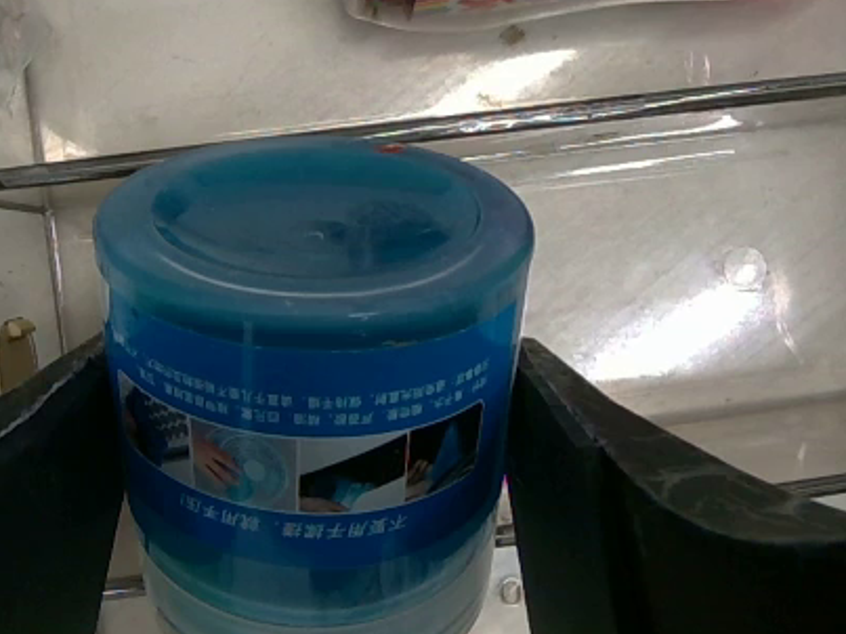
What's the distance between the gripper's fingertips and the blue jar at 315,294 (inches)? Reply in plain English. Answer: Straight-line range from the fingertips to the blue jar at 315,294: 2.2in.
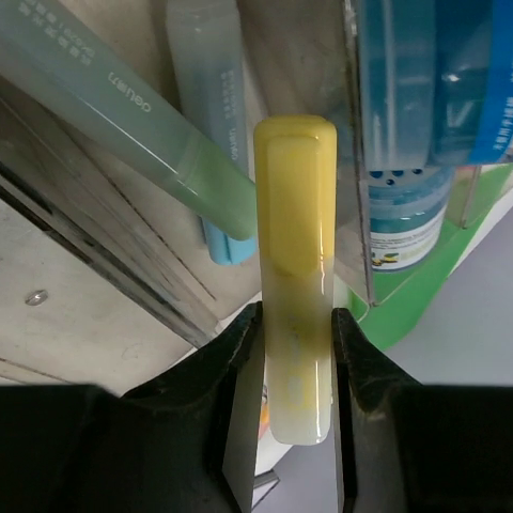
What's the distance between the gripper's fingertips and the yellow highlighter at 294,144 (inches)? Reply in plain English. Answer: Straight-line range from the fingertips to the yellow highlighter at 294,144: 2.5in.
